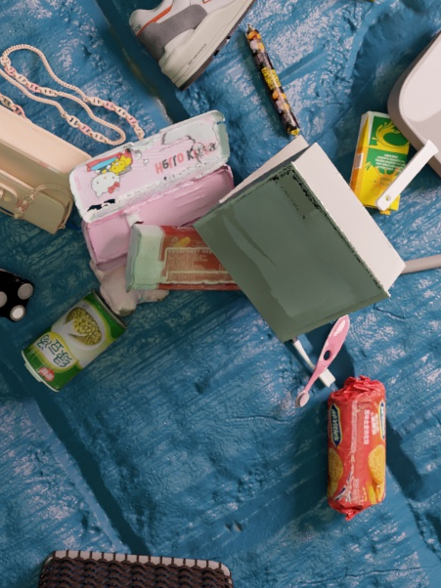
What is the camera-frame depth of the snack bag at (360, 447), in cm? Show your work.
Opposite edges: (351, 376), (351, 519)
True size across the view ≈ 18.0 cm
Size in pixels = 519 - 376 = 143 px
Focal length ≈ 900 px
Depth = focal length · true size / size in pixels = 900 · 18.0 / 143 = 113.3 cm
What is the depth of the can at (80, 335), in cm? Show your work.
Opposite edges: (33, 376), (110, 309)
True size across the view ≈ 12.6 cm
Size in pixels = √((110 - 33)² + (376 - 309)²) = 102 px
Depth = focal length · true size / size in pixels = 900 · 12.6 / 102 = 111.2 cm
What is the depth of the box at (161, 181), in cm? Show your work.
Opposite edges: (80, 222), (229, 158)
True size across the view ≈ 19.3 cm
Size in pixels = √((229 - 80)² + (222 - 158)²) = 162 px
Depth = focal length · true size / size in pixels = 900 · 19.3 / 162 = 107.2 cm
